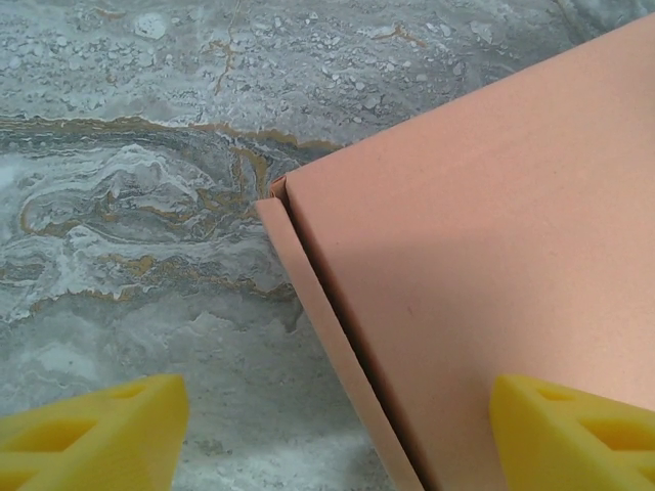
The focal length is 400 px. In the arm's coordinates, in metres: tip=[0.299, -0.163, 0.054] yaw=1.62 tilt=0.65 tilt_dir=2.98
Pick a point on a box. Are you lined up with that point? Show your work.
Box: pixel (472, 244)
Going straight down, the gripper lands at: (318, 375)
Gap right in the picture ≈ 0.033 m
Gap up in the picture ≈ 0.036 m
Picture right, in the arm's axes = (cos(yaw), sin(yaw)) = (cos(1.62), sin(1.62)) = (-0.049, 0.999)
Picture up, in the arm's axes = (-sin(yaw), cos(yaw)) = (-0.999, -0.049)
Move = gap right * picture right + gap up * picture up = 0.033 * (-0.049, 0.999) + 0.036 * (-0.999, -0.049) = (-0.038, 0.031) m
Target = tip + move = (0.299, -0.163) + (-0.038, 0.031) = (0.261, -0.132) m
Distance to move = sqrt((-0.038)^2 + 0.031^2) = 0.049 m
Lined up (within 0.02 m)? 0.049 >= 0.02, so no
